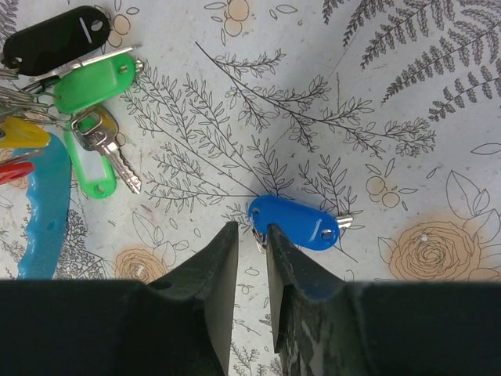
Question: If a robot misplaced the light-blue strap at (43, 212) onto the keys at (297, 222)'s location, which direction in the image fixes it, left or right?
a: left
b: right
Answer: a

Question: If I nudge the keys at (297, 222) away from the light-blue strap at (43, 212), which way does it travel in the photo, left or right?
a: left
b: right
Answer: b

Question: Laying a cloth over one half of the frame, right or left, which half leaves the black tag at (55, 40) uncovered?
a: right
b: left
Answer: a

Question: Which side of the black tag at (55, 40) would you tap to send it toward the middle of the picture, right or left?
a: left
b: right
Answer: a

